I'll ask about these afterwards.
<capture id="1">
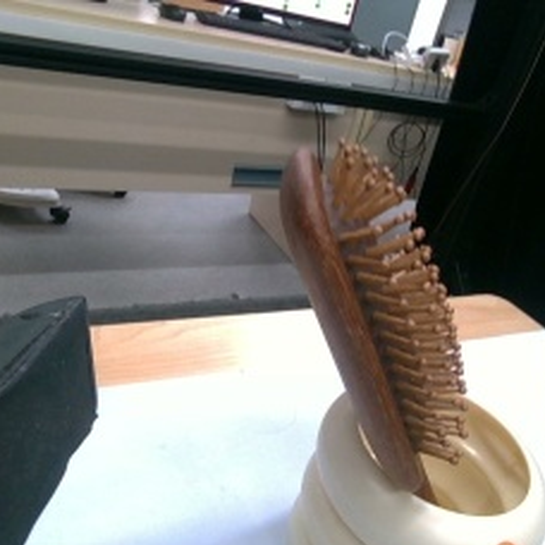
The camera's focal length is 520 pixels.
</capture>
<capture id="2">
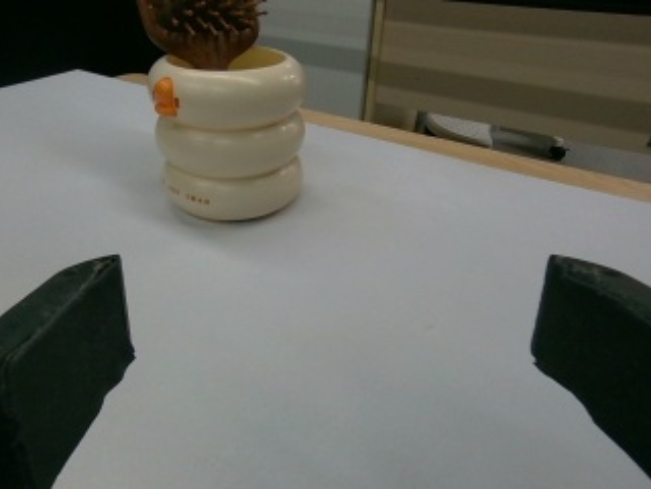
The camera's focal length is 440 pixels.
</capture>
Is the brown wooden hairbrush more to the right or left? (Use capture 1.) Right.
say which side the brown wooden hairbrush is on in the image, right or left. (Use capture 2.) Left.
